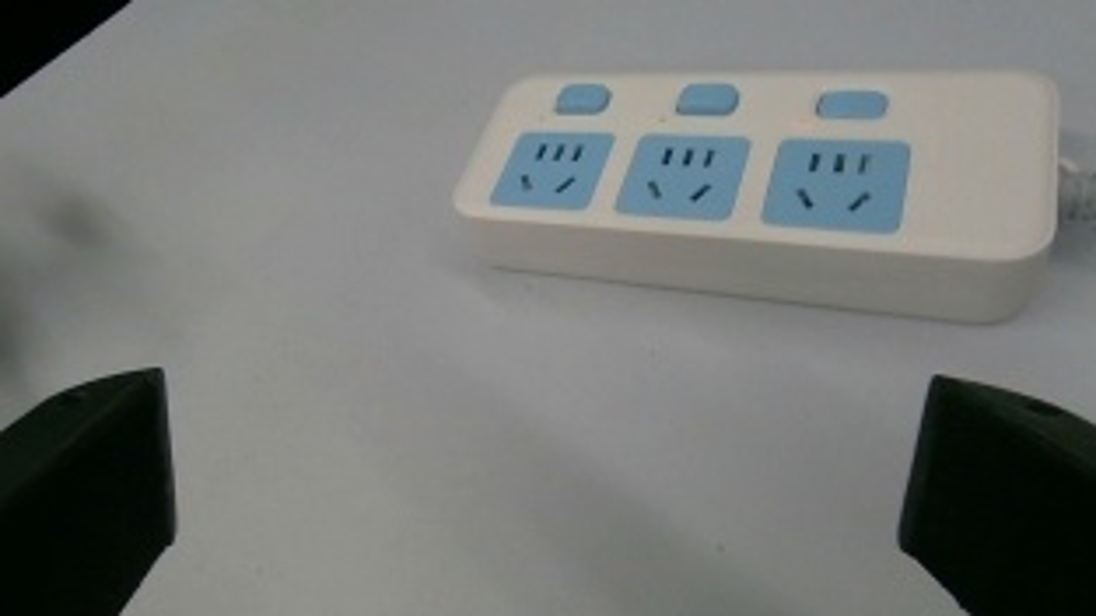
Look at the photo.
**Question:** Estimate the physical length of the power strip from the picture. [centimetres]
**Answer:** 16.2 cm end to end.

